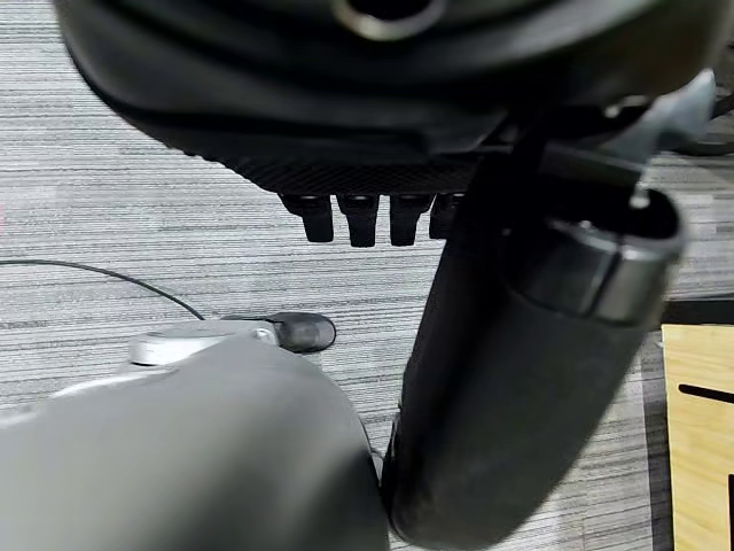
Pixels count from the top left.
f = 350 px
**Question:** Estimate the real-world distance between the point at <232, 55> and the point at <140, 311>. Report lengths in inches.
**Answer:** 26.0 inches

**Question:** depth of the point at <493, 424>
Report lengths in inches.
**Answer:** 2.5 inches

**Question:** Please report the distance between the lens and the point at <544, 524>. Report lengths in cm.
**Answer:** 68.4 centimeters

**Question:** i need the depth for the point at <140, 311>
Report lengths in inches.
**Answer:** 22.7 inches

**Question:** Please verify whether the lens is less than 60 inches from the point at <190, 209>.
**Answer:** yep

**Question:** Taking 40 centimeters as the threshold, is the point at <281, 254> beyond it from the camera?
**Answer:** yep

